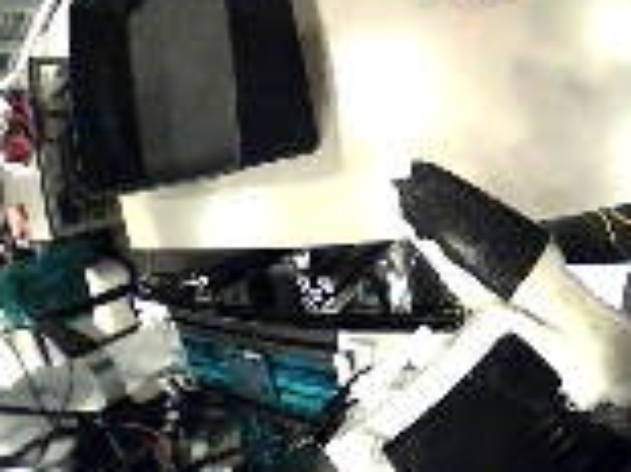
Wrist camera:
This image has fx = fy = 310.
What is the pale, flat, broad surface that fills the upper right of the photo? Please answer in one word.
Tabletop
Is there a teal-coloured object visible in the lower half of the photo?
Yes, a teal-coloured object is visible in the lower half of the photo.
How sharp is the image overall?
The image is blurry and low in resolution, with little fine detail visible.
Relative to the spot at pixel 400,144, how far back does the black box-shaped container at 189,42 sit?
0.086 m
